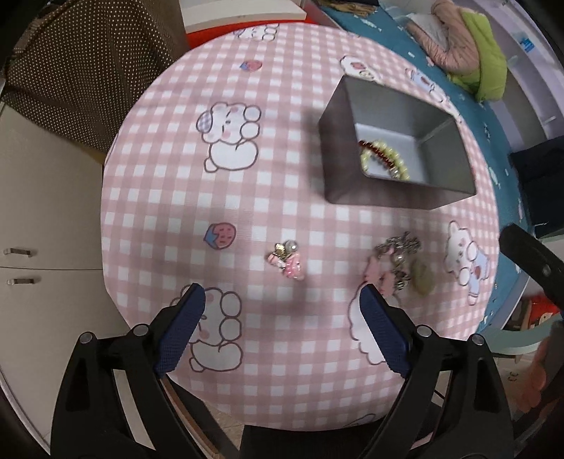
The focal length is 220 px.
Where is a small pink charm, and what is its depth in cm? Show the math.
Location: (292, 270)
Edges: (289, 256), (295, 279)
Size in the image = √((295 − 289)² + (279 − 256)²) = 24 px
Physical size ≈ 1.9 cm
Depth = focal length × physical size ÷ size in the image = 220 × 1.9 ÷ 24 = 17.4 cm
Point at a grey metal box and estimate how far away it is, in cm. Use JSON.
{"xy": [363, 110], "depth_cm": 18.3}
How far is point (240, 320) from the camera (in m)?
0.163
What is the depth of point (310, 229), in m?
0.183
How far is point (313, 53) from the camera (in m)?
0.221
